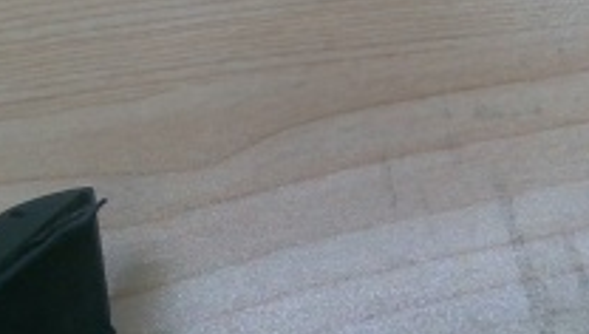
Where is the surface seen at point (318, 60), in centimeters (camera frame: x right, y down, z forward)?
(0.5, -2.1, 12.2)

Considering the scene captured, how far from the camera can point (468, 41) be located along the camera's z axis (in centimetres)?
12.2

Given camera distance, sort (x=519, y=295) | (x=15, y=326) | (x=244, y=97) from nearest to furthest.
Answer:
(x=15, y=326) < (x=519, y=295) < (x=244, y=97)

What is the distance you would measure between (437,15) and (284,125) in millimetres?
40

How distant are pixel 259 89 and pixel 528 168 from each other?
0.173 feet

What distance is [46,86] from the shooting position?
0.124 metres

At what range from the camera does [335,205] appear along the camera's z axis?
0.108 metres

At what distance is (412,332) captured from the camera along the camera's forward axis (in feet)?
0.319

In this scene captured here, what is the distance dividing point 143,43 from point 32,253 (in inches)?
2.60

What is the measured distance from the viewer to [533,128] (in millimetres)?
112

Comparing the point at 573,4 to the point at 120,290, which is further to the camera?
the point at 573,4

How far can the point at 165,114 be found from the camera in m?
0.119

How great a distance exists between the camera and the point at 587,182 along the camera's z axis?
0.107m

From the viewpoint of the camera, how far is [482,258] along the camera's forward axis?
0.102 metres

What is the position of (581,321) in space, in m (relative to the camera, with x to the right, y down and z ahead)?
(0.047, 0.025, 0.096)

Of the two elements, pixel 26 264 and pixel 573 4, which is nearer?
pixel 26 264

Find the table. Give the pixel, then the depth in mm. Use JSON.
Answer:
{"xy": [301, 7], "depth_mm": 129}

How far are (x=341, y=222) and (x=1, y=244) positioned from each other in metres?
0.054
